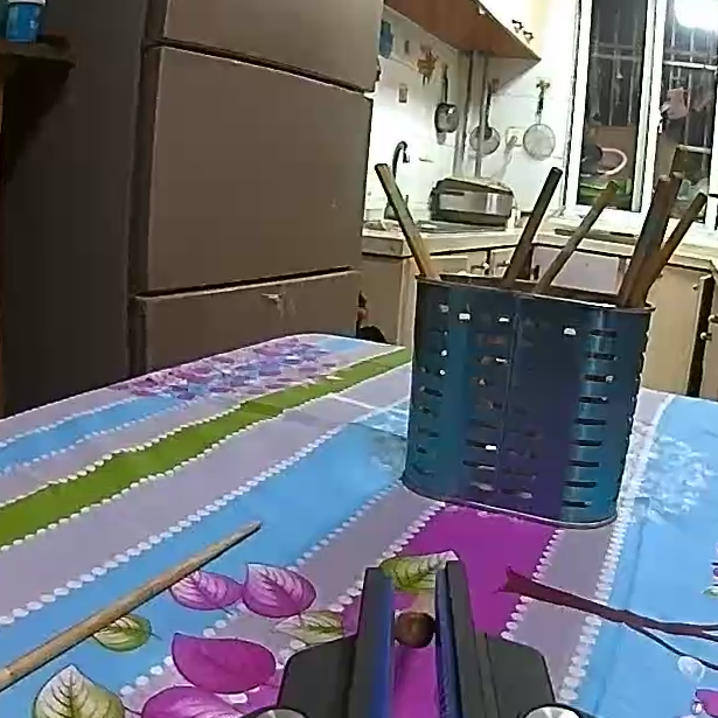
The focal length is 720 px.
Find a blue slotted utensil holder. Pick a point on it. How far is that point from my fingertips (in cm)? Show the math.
Where the fingertips would meet: at (415, 595), depth: about 12.9 cm
Blue slotted utensil holder: at (516, 408), depth: about 43.4 cm
Forward = object depth - fingertip depth = 43.4 - 12.9 = 30.5 cm
Right of the fingertips: about 6.4 cm
Down from the fingertips: about -3.0 cm
Straight-line distance = sqrt(forward^2 + right^2 + down^2) = sqrt(30.5^2 + 6.4^2 + (-3.0)^2) = 31.3 cm
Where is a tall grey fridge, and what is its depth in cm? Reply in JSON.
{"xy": [225, 69], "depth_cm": 94.5}
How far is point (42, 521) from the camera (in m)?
0.375
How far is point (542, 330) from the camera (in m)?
0.417
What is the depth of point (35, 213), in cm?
101.8
